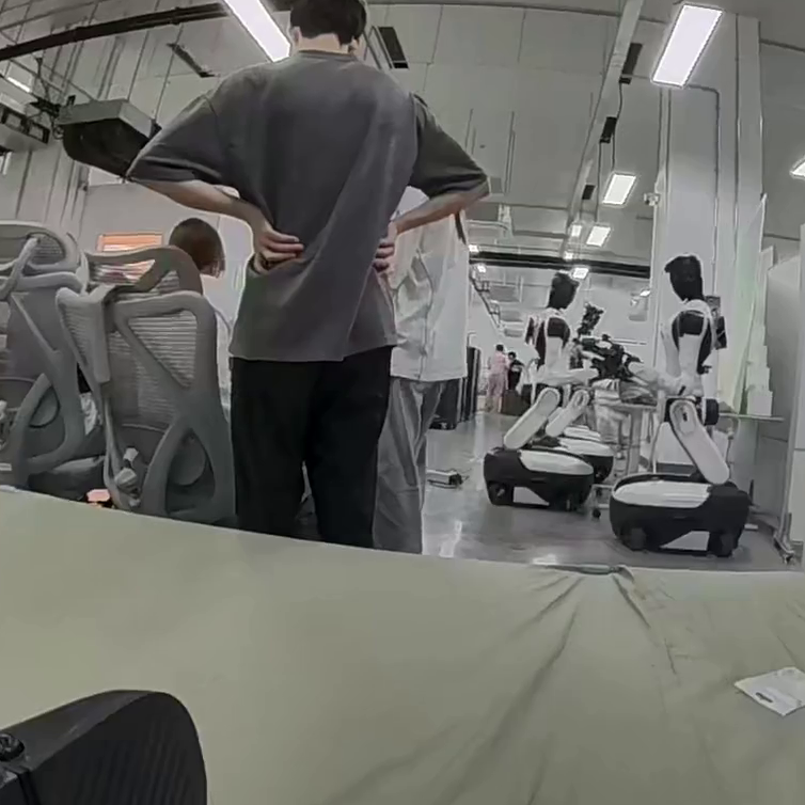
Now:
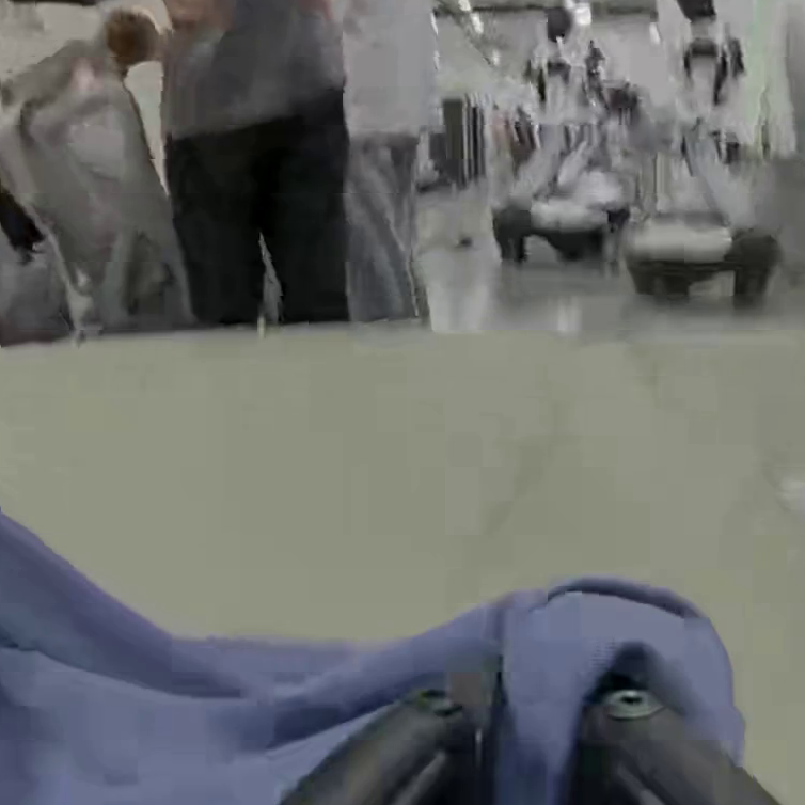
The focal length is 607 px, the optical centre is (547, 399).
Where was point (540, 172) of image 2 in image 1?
[532, 424]
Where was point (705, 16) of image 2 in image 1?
[693, 291]
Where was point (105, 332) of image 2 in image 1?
[143, 506]
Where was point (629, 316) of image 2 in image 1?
[610, 559]
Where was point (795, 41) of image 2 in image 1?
[773, 311]
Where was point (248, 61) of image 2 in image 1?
[321, 309]
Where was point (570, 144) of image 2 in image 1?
[563, 400]
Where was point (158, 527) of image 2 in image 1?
[243, 676]
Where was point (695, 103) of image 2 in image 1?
[680, 370]
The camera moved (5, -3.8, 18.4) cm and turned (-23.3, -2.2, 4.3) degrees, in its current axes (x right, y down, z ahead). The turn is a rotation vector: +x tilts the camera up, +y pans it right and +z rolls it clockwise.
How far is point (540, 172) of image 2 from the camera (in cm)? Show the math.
Match in image 1: (532, 424)
Lens distortion: too large to triangulate
Depth by eye ≈ 354.8 cm
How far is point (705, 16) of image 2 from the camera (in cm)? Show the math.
Match in image 1: (693, 291)
Lens distortion: too large to triangulate
Depth by eye ≈ 241.4 cm
